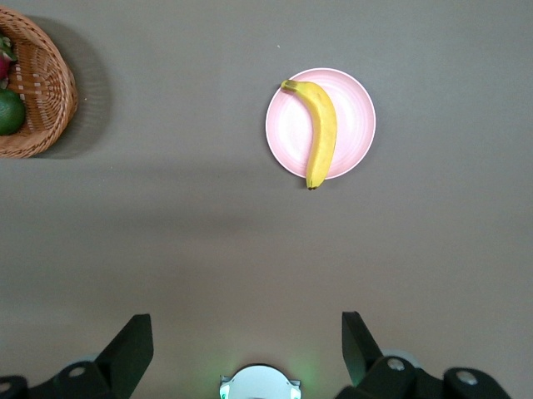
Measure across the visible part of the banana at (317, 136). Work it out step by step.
Actual size ≈ 16.4 cm
Opposite edges: (303, 81), (327, 172)
Size in pixels = √((327 − 303)² + (172 − 81)²) = 94 px
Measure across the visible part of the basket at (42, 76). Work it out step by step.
Actual size ≈ 20.6 cm
Opposite edges: (38, 27), (38, 152)
Size in pixels = 152 − 27 = 125 px
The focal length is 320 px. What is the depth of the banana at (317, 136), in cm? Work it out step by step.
Distance = focal length × actual size / size in pixels = 320 × 16.4 / 94 = 55.8 cm
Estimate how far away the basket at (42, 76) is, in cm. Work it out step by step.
Distance = focal length × actual size / size in pixels = 320 × 20.6 / 125 = 52.7 cm
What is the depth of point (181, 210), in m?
0.65
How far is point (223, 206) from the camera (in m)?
0.65
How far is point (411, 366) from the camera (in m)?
0.10
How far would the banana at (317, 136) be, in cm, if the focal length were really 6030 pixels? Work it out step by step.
Distance = focal length × actual size / size in pixels = 6030 × 16.4 / 94 = 1052.0 cm
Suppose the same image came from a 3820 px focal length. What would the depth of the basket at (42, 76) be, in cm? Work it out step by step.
Distance = focal length × actual size / size in pixels = 3820 × 20.6 / 125 = 629.5 cm
